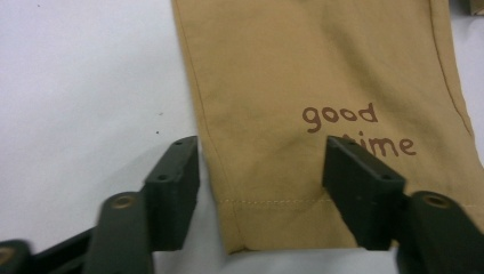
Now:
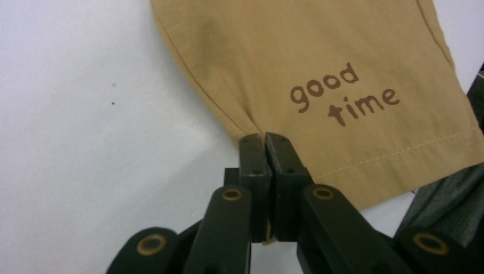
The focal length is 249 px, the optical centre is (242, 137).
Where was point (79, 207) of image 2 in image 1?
hidden
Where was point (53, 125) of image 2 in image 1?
[92, 146]
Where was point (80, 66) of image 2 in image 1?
[129, 91]
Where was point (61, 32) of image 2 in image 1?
[117, 56]
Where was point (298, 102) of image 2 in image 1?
moved
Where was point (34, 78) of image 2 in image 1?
[84, 96]
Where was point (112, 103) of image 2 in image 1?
[154, 133]
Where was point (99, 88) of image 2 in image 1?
[144, 116]
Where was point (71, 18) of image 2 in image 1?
[129, 45]
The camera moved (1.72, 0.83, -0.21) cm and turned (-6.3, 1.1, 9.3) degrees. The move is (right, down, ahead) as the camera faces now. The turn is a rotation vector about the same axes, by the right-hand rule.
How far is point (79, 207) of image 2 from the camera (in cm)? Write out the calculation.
In image 1: hidden, so can't triangulate
Estimated depth ≈ 10.2 cm
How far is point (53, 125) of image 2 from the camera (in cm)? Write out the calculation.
In image 1: (92, 146)
Lens distortion: small
Without the rotation = (92, 146) rotated by (6.3, -1.1, -9.3) degrees = (87, 143)
Parallax in x = 87 - 53 = 34 px
Pixels from centre = 87 - 242 = -155 px
Depth = (focal length * move right - pixels from centre * move ahead) / parallax = (249 * 1.72 - (-155) * (-0.21)) / 34 = (428.28 - 32.55) / 34 = 395.73 / 34 = 11.6 cm
